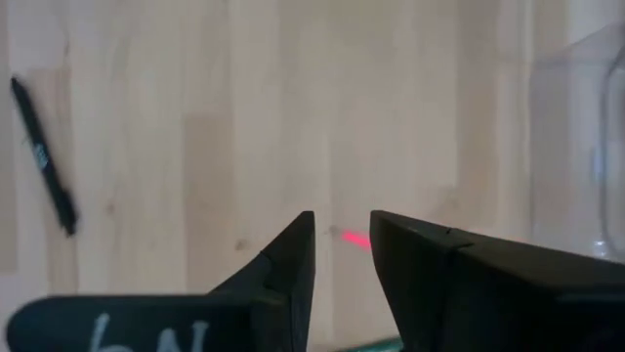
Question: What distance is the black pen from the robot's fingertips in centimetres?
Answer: about 28.8cm

